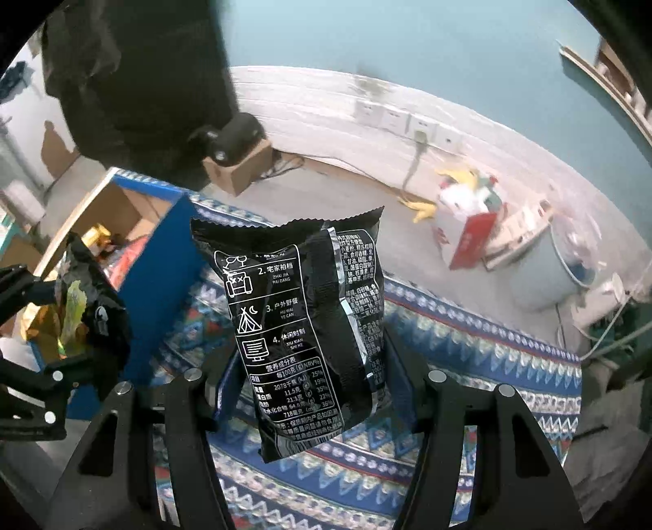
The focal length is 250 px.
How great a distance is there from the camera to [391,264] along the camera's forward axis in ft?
2.438

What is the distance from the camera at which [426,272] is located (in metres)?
0.721

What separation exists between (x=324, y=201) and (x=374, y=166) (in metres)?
0.216

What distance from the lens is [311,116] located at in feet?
2.440

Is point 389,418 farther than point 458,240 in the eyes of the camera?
No

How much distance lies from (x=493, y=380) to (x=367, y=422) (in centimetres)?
17.2

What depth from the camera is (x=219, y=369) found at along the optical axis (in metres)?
0.076

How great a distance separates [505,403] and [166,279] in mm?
310

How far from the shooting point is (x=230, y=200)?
876mm

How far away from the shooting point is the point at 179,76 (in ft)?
1.726

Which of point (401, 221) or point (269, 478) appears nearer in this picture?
point (269, 478)

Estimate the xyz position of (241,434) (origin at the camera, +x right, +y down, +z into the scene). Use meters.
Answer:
(-0.084, 0.190, 0.225)

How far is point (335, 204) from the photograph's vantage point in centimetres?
85.3

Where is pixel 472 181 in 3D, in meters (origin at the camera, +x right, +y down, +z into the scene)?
(0.416, -0.223, 0.552)

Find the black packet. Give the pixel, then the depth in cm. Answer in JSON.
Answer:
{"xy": [301, 326], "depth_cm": 8.8}

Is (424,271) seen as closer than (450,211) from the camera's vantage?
No

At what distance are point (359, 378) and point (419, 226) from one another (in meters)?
0.794

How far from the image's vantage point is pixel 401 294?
28.6cm
